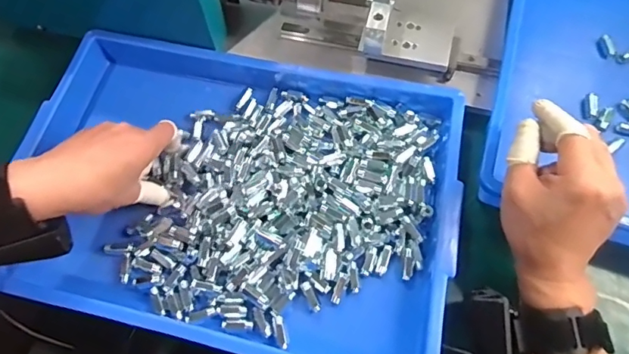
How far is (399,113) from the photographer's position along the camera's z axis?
51.3cm

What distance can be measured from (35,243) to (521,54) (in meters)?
0.529

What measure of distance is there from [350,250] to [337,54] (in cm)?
21.8

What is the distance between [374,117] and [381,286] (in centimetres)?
16.8

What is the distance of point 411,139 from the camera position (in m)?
0.502

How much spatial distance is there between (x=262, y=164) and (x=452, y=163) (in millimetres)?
184

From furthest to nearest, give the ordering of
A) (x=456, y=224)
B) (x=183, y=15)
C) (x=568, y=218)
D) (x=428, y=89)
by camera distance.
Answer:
(x=183, y=15) → (x=428, y=89) → (x=456, y=224) → (x=568, y=218)

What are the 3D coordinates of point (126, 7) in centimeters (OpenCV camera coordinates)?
(-25.6, -23.1, 63.5)

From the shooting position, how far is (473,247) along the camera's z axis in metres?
0.485

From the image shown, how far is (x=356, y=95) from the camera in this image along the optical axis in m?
0.521

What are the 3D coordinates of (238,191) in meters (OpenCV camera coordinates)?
(-0.075, 0.013, 0.477)

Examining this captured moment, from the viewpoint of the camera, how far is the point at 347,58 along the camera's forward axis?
53.9 centimetres

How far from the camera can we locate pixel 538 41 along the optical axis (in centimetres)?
56.2

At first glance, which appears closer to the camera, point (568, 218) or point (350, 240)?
point (568, 218)

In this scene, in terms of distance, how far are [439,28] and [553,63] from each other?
14.6 centimetres

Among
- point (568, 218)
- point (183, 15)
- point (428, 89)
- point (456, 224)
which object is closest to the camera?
point (568, 218)

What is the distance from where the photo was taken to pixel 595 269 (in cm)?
47.6

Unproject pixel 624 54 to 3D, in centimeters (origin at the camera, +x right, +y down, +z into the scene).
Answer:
(33.9, -13.6, 54.6)

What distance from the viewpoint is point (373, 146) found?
0.500 metres

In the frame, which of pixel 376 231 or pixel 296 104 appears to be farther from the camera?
pixel 296 104

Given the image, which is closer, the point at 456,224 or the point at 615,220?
the point at 615,220

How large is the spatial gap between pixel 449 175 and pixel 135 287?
312 mm

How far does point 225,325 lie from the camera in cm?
44.6
